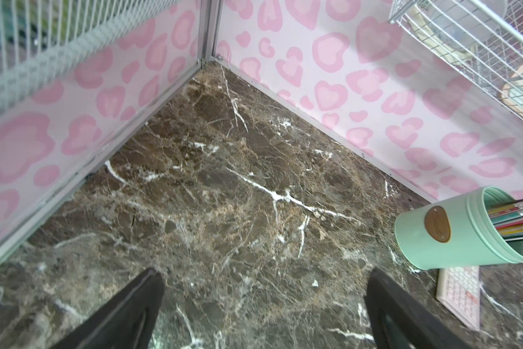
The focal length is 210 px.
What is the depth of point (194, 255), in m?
0.30
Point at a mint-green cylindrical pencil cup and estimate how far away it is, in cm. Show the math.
Location: (448, 234)
Endpoints: (465, 193), (469, 265)
Apparent size = sqrt((469 - 465)^2 + (265 - 193)^2) = 72 px
Actual size ≈ 10.8 cm
Distance from the camera = focal length * actual size / apparent size = 210 * 10.8 / 72 = 31.5 cm
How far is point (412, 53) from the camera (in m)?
0.36
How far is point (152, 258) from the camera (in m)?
0.28
